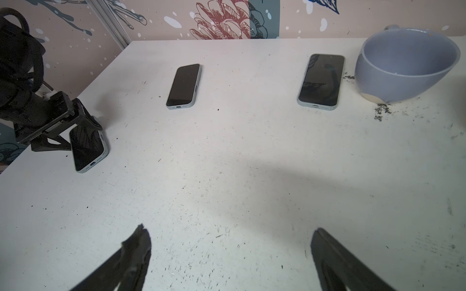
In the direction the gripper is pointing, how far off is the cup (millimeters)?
Along the tool axis, the cup sits beyond the tool tip by 259 mm.

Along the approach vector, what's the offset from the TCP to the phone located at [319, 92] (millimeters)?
The phone located at [319, 92] lies ahead of the gripper tips, along the gripper axis, by 277 mm.

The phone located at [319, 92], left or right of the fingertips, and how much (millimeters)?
The TCP must translate sideways to align with the phone located at [319, 92], by 181 mm to the right.

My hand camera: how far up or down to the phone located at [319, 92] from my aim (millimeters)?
In the tool frame, the up-or-down offset from the tool line to the phone located at [319, 92] is 23 mm up.

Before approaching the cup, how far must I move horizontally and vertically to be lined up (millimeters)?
For the TCP to aim directly at the cup, the required in-plane correction is 315 mm to the right and 83 mm up.

